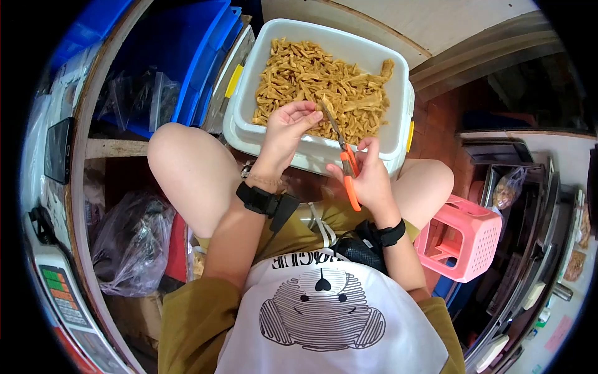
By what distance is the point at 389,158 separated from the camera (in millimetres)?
410

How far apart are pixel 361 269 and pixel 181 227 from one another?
55.0 cm

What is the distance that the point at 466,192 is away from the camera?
1.008 m

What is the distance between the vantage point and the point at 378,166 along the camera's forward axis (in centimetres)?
30.5

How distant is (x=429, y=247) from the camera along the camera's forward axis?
3.295 feet

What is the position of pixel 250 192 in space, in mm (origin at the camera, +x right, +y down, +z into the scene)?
(-93, -1, 274)

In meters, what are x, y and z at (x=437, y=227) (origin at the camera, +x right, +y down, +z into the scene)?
(0.774, 0.213, 0.995)

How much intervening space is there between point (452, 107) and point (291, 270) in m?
1.262

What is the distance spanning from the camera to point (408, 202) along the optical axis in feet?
1.277

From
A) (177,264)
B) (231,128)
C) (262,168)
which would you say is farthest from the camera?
(177,264)

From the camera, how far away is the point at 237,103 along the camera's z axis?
0.345m

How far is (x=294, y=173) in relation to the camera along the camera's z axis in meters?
0.815

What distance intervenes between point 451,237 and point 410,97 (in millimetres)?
917

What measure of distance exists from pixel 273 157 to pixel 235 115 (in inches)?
6.65

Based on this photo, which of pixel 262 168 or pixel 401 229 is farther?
pixel 401 229

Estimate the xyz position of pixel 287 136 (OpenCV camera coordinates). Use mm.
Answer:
(-38, -83, 270)

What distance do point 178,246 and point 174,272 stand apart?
0.409 feet

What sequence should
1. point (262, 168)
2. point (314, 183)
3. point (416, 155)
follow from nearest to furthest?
point (262, 168)
point (314, 183)
point (416, 155)

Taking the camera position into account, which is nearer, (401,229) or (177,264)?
(401,229)

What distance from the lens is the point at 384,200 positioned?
1.012 ft

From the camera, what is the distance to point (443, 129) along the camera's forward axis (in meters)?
0.904

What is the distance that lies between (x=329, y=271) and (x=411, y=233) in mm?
236
